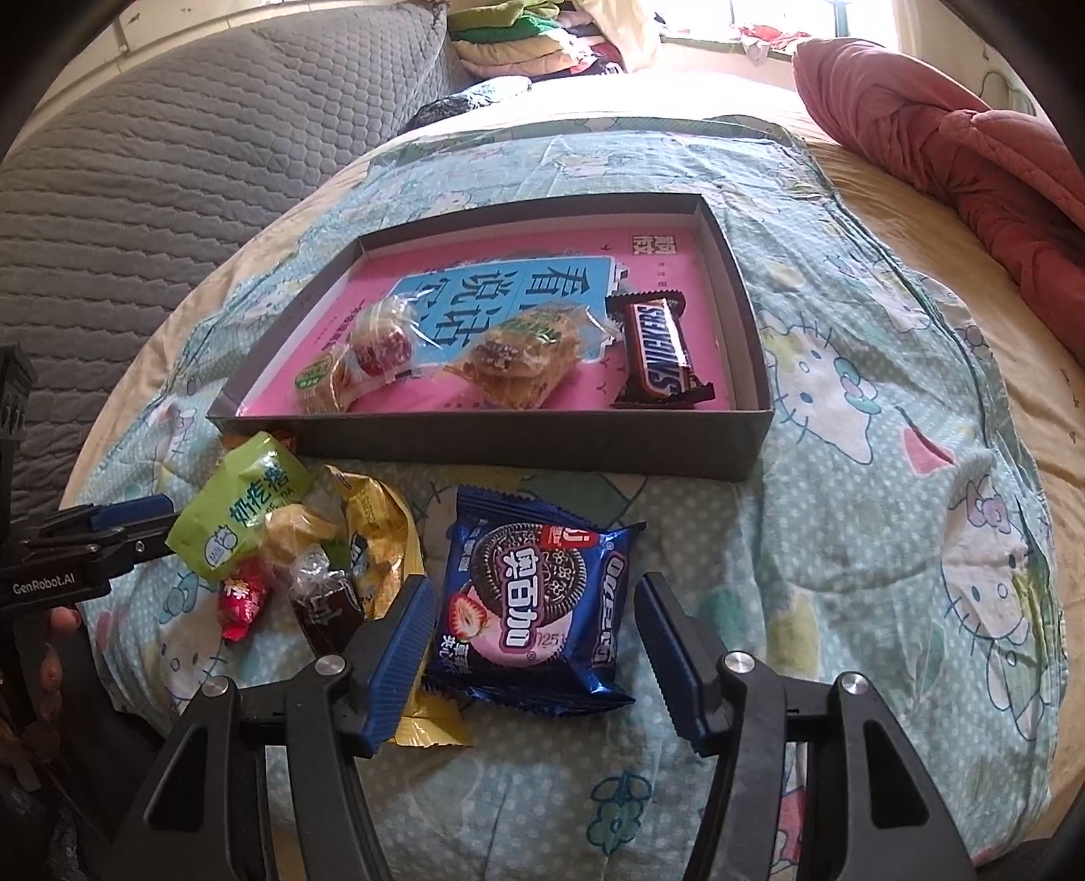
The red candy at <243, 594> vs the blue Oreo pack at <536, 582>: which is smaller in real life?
the red candy
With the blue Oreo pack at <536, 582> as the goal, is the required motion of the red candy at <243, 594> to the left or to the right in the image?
right
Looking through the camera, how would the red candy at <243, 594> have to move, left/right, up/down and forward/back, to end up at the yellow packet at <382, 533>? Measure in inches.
right by 2.8 in, up by 1.2 in, forward by 0.1 in
